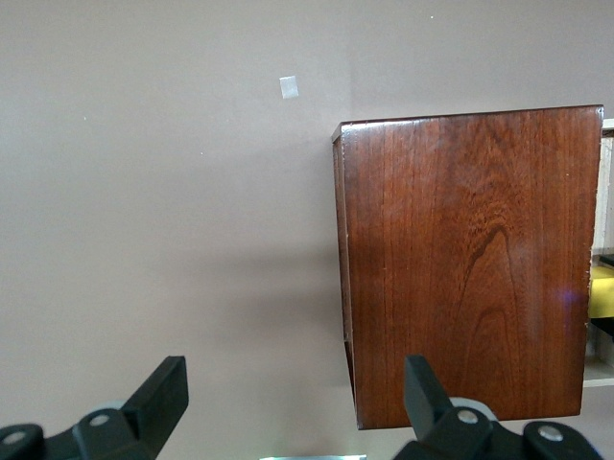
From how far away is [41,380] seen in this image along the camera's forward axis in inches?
25.14

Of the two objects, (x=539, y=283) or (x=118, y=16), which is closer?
(x=539, y=283)

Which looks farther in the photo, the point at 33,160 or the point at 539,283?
the point at 33,160

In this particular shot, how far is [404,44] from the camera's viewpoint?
0.535 metres

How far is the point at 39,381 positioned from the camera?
2.096ft

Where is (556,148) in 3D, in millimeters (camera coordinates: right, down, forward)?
(243, -85, 363)

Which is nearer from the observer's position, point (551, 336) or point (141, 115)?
point (551, 336)

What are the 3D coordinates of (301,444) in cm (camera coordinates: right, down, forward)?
(-1.5, 37.8, 66.5)

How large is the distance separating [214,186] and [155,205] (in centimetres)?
9.8

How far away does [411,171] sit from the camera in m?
0.367

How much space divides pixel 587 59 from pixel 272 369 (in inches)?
26.84

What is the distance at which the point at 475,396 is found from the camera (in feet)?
1.368

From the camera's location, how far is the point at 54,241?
1.938ft

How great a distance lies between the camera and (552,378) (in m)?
0.413

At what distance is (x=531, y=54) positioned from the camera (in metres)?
0.537

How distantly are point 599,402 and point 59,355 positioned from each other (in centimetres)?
94.4

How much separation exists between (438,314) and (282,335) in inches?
11.92

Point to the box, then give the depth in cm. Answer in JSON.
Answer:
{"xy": [469, 259], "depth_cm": 38.4}
